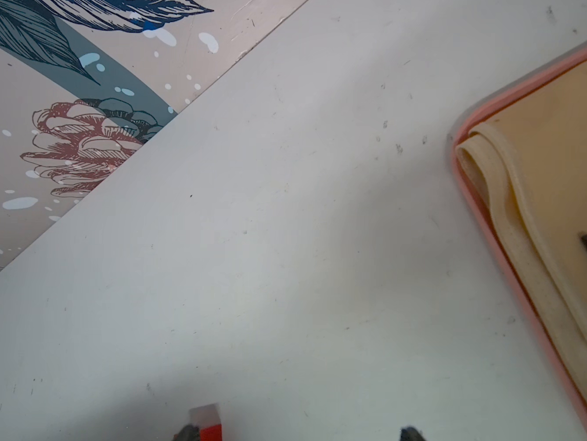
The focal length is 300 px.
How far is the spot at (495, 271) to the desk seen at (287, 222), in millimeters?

151 mm

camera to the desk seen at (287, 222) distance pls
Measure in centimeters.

25.4 cm

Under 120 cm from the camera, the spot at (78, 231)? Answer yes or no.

yes

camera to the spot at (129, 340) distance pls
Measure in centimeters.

33.2 cm

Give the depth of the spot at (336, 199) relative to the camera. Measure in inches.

9.2 in

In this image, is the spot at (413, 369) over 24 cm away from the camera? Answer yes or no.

no

